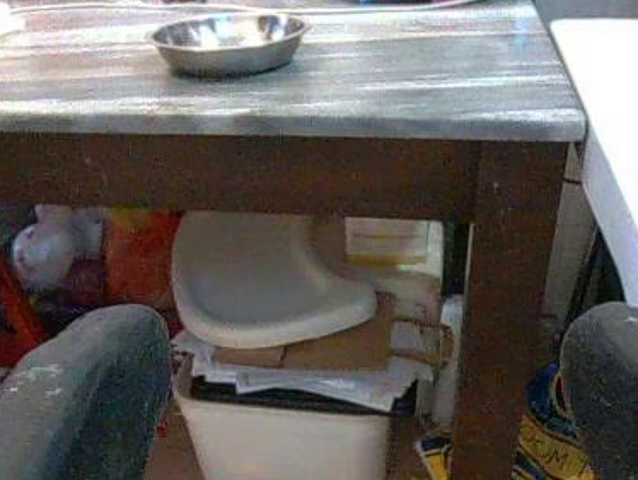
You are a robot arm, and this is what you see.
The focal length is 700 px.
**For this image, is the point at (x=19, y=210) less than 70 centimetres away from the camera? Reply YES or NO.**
NO.

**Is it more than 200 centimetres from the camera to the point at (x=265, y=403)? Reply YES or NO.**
NO.

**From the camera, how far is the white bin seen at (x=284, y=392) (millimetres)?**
938 millimetres.

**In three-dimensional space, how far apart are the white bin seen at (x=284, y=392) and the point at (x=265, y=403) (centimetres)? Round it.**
3 centimetres.

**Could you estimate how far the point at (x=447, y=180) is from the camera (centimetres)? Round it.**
50 centimetres.

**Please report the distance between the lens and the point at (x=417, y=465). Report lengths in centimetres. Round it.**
109 centimetres.

